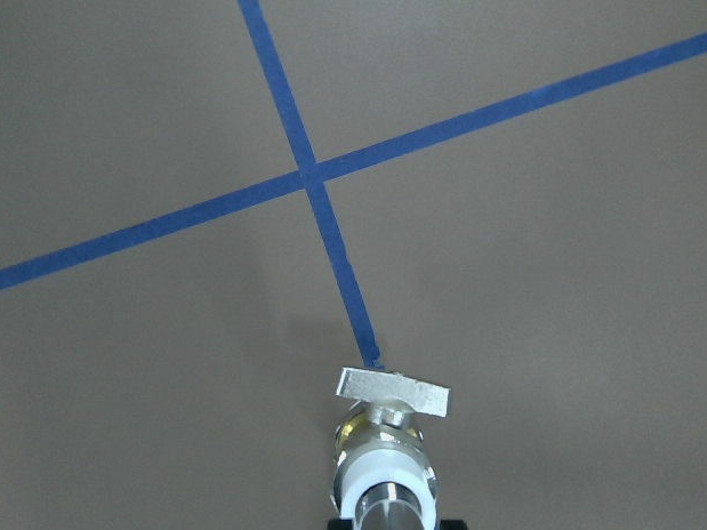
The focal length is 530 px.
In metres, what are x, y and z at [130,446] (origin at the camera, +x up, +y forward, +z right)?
(-0.094, 0.274, -0.116)

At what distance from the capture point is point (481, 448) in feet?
0.908

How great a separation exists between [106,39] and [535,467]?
0.313 metres

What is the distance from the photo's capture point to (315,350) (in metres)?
0.274

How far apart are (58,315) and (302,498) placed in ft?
0.519

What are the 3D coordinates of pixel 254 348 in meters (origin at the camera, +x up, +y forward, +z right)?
(-0.044, 0.274, -0.052)

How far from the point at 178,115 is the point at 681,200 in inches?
10.39

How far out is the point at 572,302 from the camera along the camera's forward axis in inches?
10.84

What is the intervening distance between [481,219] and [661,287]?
101 millimetres

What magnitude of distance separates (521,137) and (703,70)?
102 millimetres

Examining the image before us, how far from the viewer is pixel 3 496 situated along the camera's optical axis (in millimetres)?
274

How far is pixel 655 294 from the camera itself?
27.6 centimetres

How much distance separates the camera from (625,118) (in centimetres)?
27.3

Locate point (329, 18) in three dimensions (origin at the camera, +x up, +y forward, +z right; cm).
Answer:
(12.6, 27.0, -1.2)

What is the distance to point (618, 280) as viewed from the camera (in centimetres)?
27.5

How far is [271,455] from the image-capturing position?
276 millimetres

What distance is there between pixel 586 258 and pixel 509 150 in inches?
2.72

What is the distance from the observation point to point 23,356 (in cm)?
27.2
